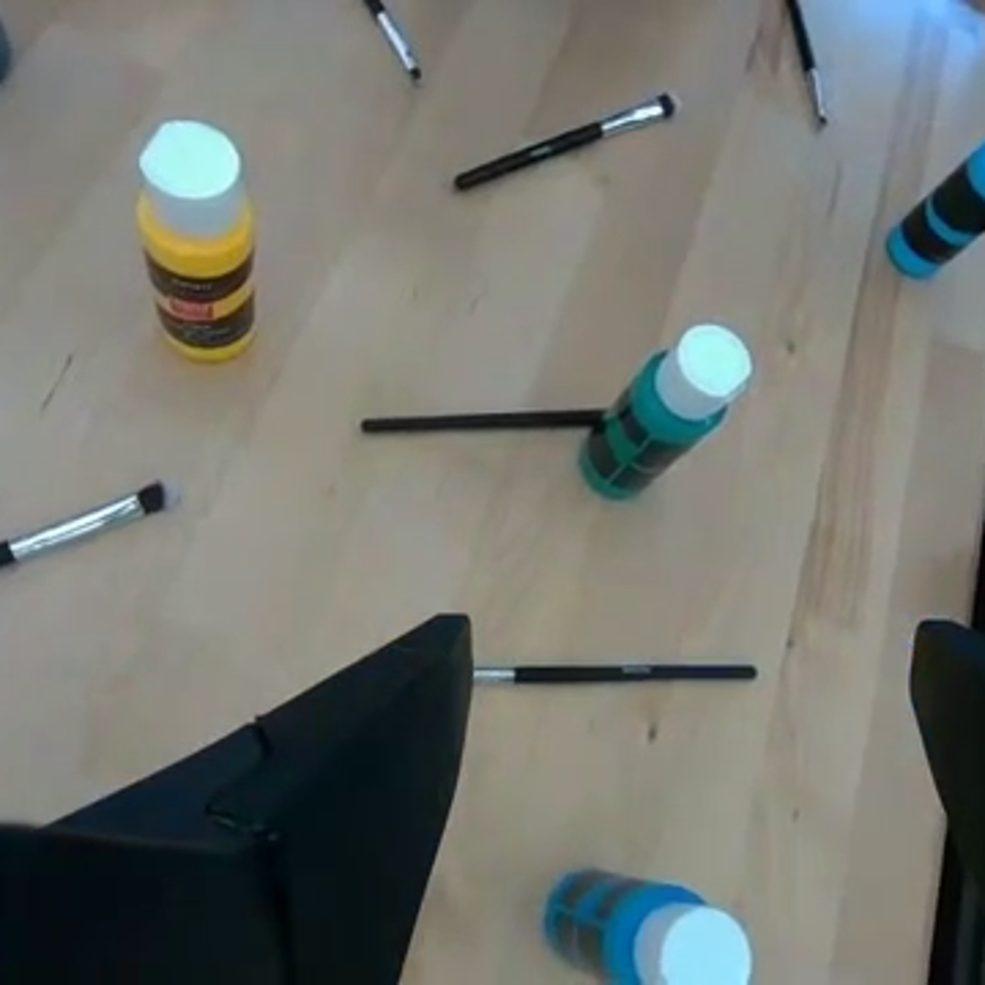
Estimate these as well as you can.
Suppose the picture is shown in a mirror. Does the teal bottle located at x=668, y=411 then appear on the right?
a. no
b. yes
a
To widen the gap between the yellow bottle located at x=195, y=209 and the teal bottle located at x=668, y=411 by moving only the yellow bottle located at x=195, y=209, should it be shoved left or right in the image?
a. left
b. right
a
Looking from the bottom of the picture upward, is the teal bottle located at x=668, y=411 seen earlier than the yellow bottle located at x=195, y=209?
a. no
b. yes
b
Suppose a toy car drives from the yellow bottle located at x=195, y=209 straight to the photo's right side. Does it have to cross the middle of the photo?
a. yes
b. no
a
